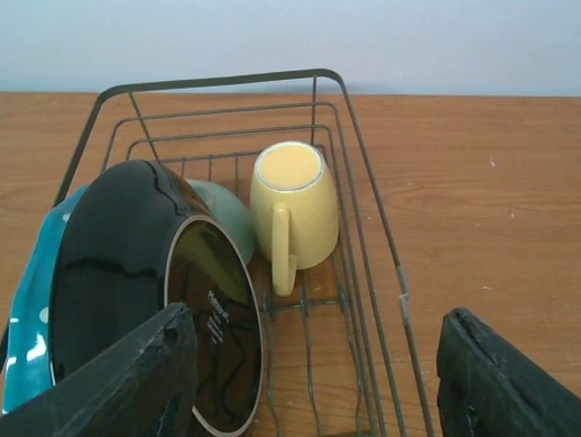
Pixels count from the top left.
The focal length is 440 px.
I need to line up with the blue dotted plate at (24, 337). How far sideways (centimeters)?

13.2 cm left

I need the distance between the fingertips and the upside-down yellow mug at (294, 199). Answer in centimeters.

25.3 cm

Report the distance the blue dotted plate at (24, 337) lies ahead of the fingertips along the gripper's heading. Answer in centimeters.

6.7 cm

After a 40 cm push forward along its pointing axis, is the end effector still shy of the pale green bowl at (229, 217)? Write 1 for yes and 0 for no.

0

